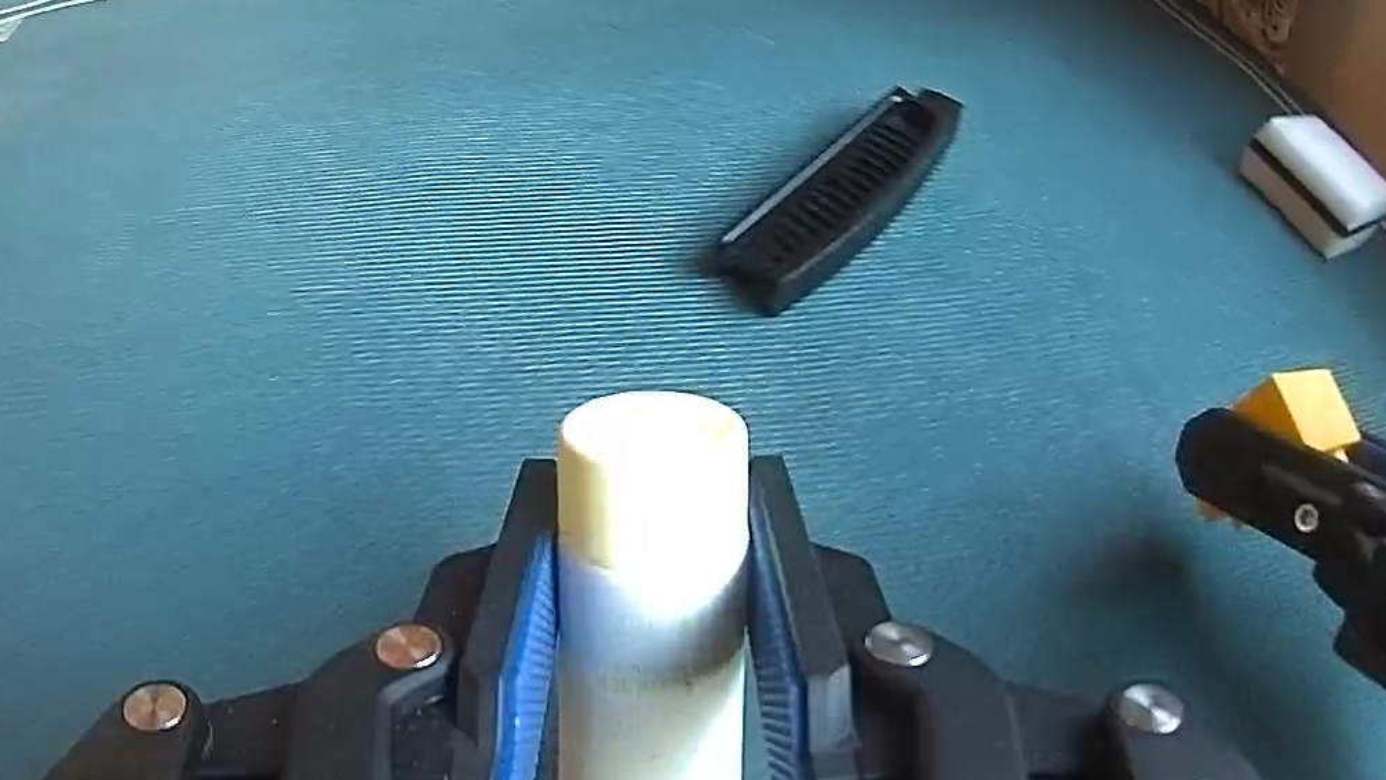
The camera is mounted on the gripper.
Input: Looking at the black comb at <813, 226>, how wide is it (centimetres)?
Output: 2.9 centimetres.
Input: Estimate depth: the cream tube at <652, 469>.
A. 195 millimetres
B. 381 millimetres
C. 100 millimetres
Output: C.
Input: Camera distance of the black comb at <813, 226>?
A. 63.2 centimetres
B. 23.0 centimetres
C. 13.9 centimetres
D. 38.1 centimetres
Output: B.
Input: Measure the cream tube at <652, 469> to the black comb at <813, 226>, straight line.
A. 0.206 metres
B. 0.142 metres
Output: B.
